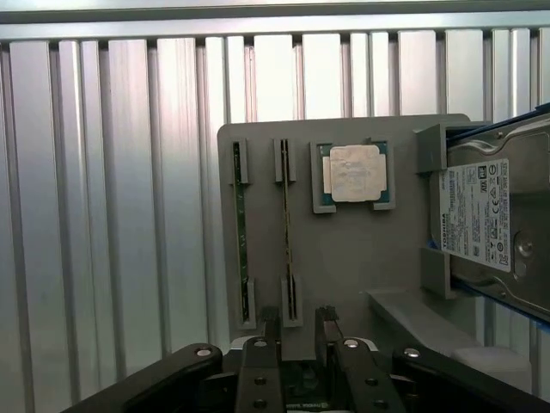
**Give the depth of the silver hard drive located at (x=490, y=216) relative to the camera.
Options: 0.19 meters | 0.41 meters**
0.19 meters

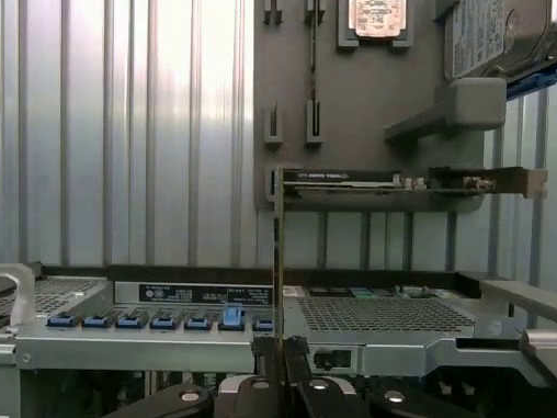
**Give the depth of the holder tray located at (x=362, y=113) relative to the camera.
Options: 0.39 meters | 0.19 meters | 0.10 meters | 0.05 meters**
0.39 meters

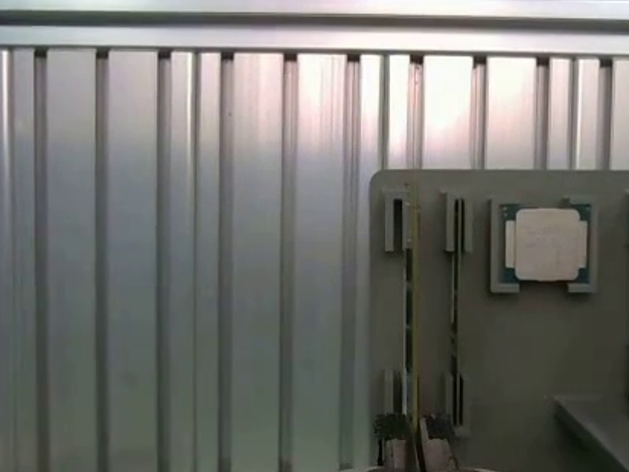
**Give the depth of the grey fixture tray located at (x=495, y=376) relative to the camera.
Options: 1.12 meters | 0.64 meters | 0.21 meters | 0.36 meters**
0.36 meters

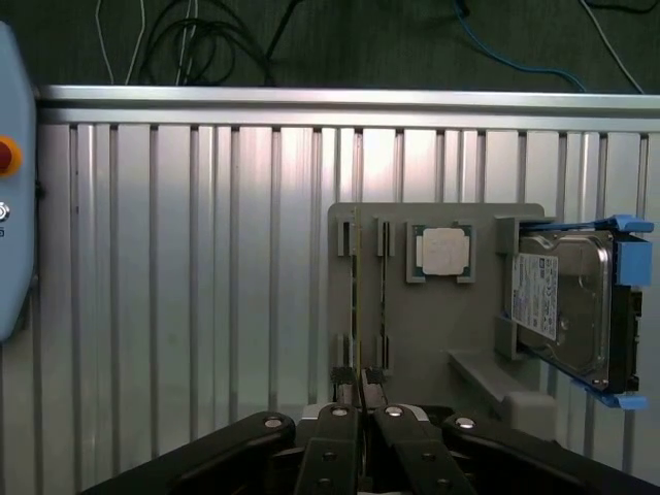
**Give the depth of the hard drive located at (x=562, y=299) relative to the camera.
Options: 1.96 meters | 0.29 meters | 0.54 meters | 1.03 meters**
0.29 meters

